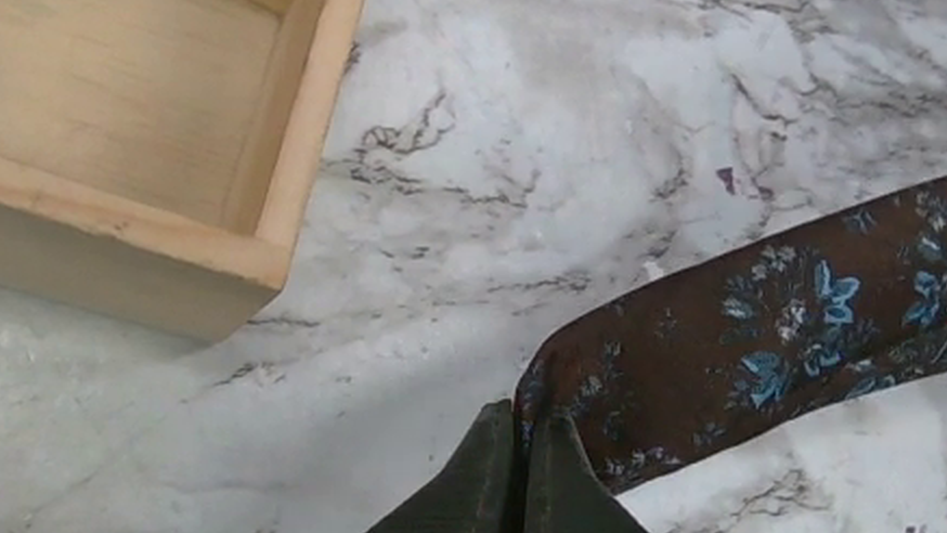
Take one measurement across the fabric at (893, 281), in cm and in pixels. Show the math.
Actual size ≈ 4.2 cm
Endpoints: (871, 202), (920, 377)
Apparent size = sqrt((920 - 871)^2 + (377 - 202)^2) = 182 px
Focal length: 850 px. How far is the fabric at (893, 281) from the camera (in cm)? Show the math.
Depth = focal length * actual size / apparent size = 850 * 4.2 / 182 = 19.6 cm
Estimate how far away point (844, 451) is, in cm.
27.2
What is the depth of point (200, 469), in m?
0.170
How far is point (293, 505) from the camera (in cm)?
17.8
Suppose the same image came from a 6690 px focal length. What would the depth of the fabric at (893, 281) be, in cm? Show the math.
Depth = focal length * actual size / apparent size = 6690 * 4.2 / 182 = 154.4 cm
